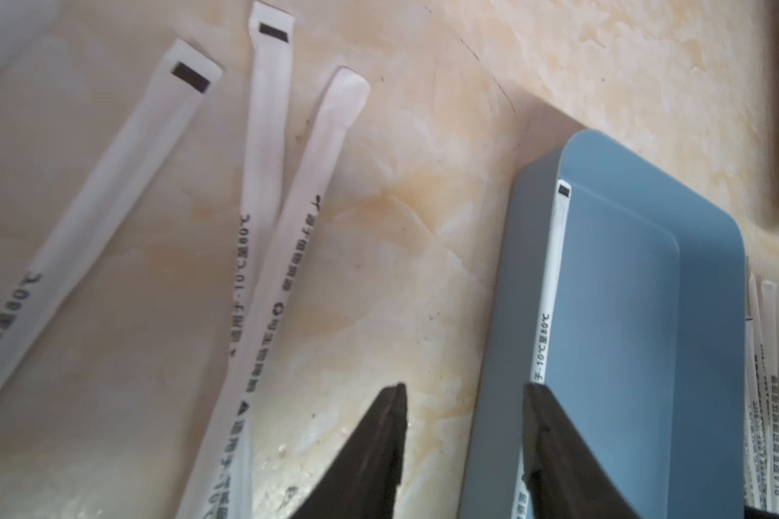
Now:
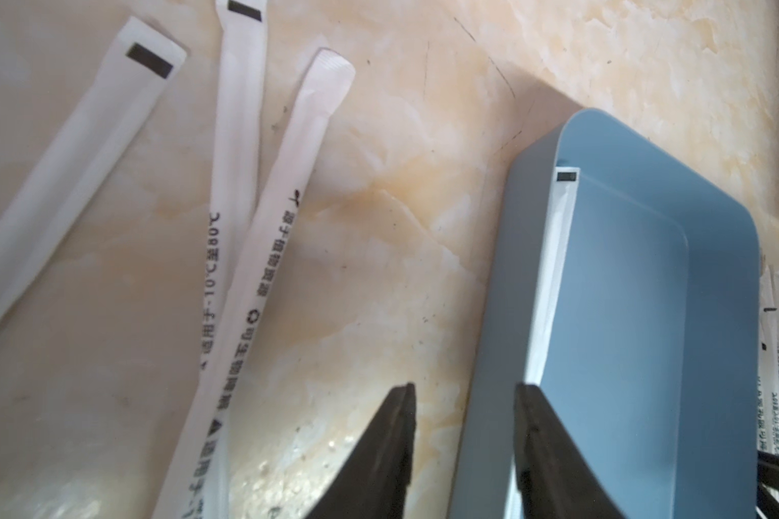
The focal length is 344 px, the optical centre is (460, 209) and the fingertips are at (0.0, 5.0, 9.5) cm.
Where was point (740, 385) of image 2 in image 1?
[724, 387]
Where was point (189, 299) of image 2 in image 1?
[220, 292]
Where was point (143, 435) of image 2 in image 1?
[178, 414]
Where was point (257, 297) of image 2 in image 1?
[282, 291]
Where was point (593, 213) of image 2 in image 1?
[590, 222]
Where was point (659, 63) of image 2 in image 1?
[650, 81]
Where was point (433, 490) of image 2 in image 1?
[438, 477]
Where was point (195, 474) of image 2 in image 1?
[226, 450]
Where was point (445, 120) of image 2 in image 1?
[451, 133]
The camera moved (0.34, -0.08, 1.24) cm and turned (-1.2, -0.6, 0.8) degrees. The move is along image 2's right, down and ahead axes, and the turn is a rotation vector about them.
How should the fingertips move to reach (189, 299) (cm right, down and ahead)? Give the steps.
Same point in image 1: (220, 292)
Lens distortion: small
With the camera's turn undone = (220, 292) rotated by (1.2, 0.6, -0.8) degrees = (228, 287)
Disparity in x = 228 − 189 = 39 px
Pixels from centre = 228 − 460 = -232 px
Depth = (focal length × move right − pixels from centre × move ahead) / disparity = (344 × 0.34 − (-232) × 1.24) / 39 = (116.96 − (-287.68)) / 39 = 404.64 / 39 = 10.4 cm
Right of the camera = (x − centre x) × depth / focal length = (189 − 460) × 10.4 / 344 = -8.2 cm
Down from the camera = (y − centre y) × depth / focal length = (299 − 209) × 10.4 / 344 = 2.7 cm
Offset = (right, down, depth) − fingertips = (-8.2, 2.7, 10.4) − (0.0, 5.0, 9.5) = (-8.2, -2.3, 0.9) cm
Is that point where the fingertips would close? no
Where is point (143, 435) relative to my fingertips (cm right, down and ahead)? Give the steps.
Same point in image 1: (178, 414)
Lens distortion: small
With the camera's turn undone = (178, 414) rotated by (1.2, 0.6, -0.8) degrees = (190, 406)
Disparity in x = 190 − 143 = 47 px
Pixels from centre = 190 − 460 = -270 px
Depth = (focal length × move right − pixels from centre × move ahead) / disparity = (344 × 0.34 − (-270) × 1.24) / 47 = (116.96 − (-334.8)) / 47 = 451.76 / 47 = 9.6 cm
Right of the camera ≈ -8.9 cm
Down from the camera ≈ 5.9 cm
Offset = (right, down, depth) − fingertips = (-8.9, 5.9, 9.6) − (0.0, 5.0, 9.5) = (-8.9, 0.9, 0.1) cm
Is that point where the fingertips would close? no
